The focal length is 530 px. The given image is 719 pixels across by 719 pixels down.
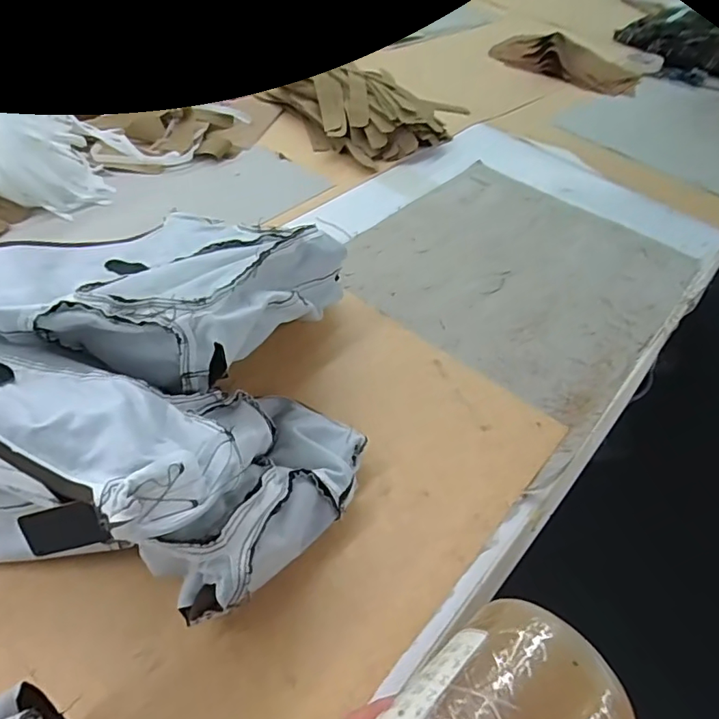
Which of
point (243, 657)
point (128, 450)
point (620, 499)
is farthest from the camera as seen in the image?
point (620, 499)

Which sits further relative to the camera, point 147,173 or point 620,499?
point 620,499

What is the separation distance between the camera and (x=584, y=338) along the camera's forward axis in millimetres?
589

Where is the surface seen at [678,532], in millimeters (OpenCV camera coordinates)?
(802, 436, 1342)

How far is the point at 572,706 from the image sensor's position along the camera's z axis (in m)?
0.168

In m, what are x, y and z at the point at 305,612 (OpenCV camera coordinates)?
(-0.038, 0.177, 0.372)

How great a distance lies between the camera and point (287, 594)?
0.379 metres

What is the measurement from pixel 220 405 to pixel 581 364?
1.230 feet

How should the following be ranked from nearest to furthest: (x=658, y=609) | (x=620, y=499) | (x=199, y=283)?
(x=199, y=283)
(x=620, y=499)
(x=658, y=609)

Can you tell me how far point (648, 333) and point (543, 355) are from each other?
132 mm

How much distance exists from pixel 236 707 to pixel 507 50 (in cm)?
138.8

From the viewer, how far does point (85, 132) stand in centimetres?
76.2

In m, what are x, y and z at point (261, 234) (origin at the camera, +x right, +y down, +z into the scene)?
(-0.102, -0.131, 0.556)

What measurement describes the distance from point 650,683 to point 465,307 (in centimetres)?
142.3

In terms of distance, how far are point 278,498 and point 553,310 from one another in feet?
1.348

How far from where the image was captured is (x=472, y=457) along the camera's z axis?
1.547ft

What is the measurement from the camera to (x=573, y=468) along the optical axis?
0.477m

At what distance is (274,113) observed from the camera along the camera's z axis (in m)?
0.906

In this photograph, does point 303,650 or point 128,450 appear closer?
point 128,450

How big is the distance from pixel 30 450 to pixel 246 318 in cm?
15.6

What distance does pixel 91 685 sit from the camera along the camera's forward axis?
13.12 inches

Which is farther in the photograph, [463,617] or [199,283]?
[199,283]

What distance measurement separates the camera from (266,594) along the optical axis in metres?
0.378
